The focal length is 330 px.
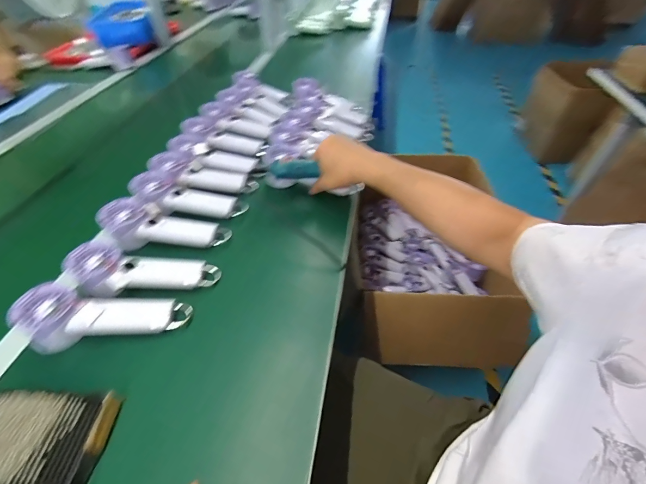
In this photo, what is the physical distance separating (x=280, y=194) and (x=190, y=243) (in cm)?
20.3

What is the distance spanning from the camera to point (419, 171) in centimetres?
51.8

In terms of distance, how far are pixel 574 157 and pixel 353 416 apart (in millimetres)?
2217

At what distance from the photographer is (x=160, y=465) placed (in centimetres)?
44.4

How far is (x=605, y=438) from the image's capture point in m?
0.233

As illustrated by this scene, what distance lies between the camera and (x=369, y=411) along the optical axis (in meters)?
0.536

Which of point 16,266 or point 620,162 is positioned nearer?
point 16,266

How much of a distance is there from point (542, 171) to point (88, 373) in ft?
8.123

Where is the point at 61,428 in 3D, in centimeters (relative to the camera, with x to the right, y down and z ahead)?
(-28.0, 20.0, 35.0)

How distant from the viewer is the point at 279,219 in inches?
25.37

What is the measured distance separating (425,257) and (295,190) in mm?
809

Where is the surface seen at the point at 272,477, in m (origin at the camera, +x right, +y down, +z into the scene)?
(-0.075, 0.355, 0.491)

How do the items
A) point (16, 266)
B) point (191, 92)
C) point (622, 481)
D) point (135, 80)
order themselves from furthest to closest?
1. point (191, 92)
2. point (135, 80)
3. point (16, 266)
4. point (622, 481)

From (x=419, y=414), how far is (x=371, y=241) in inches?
31.28

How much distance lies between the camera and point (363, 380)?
55.6 centimetres

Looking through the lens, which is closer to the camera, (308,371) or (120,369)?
(120,369)

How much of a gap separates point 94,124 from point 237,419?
1238 millimetres

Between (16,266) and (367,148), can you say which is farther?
(16,266)

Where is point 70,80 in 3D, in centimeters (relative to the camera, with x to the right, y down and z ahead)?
(-87.2, -55.9, 112.9)

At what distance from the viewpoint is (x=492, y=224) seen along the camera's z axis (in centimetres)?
45.6

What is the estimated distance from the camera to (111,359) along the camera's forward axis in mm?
477

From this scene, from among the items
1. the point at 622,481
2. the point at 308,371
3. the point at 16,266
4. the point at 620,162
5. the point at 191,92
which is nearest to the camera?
the point at 622,481

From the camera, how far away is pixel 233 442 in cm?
50.1
